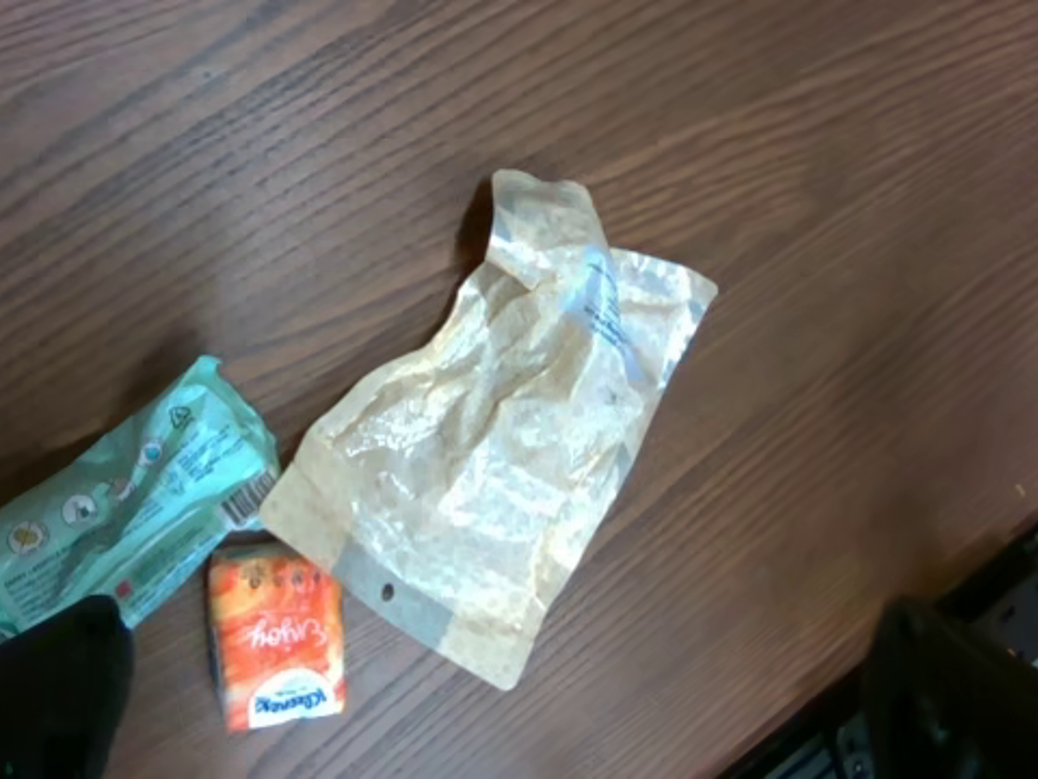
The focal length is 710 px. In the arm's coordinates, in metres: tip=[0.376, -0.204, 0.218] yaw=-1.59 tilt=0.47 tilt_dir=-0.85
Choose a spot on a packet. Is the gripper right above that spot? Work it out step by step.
Packet: at (442, 496)
Going straight down, the gripper lands at: (270, 397)
Offset right in the picture ≈ 0.069 m
Offset up in the picture ≈ -0.042 m
Picture right, in the arm's axes = (cos(yaw), sin(yaw)) = (cos(-1.59), sin(-1.59)) = (-0.019, -1.000)
Picture up, in the arm's axes = (-sin(yaw), cos(yaw)) = (1.000, -0.019)
Move = offset right · picture right + offset up · picture up = 0.069 · (-0.019, -1.000) + (-0.042) · (1.000, -0.019) = (-0.043, -0.068) m
Goal = tip + move = (0.376, -0.204) + (-0.043, -0.068) = (0.333, -0.272) m
Distance to move = √((-0.043)² + (-0.068)²) = 0.080 m
Lined up (within 0.02 m)? 0.080 ≥ 0.02, so no
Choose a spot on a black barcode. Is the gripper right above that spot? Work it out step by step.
Black barcode: at (245, 500)
Going straight down, the gripper lands at: (270, 397)
Offset right in the picture ≈ -0.012 m
Offset up in the picture ≈ -0.037 m
Picture right, in the arm's axes = (cos(yaw), sin(yaw)) = (cos(-1.59), sin(-1.59)) = (-0.019, -1.000)
Picture up, in the arm's axes = (-sin(yaw), cos(yaw)) = (1.000, -0.019)
Move = offset right · picture right + offset up · picture up = -0.012 · (-0.019, -1.000) + (-0.037) · (1.000, -0.019) = (-0.037, 0.013) m
Goal = tip + move = (0.376, -0.204) + (-0.037, 0.013) = (0.339, -0.191) m
Distance to move = √((-0.037)² + 0.013²) = 0.039 m
Lined up (within 0.02 m)? 0.039 ≥ 0.02, so no
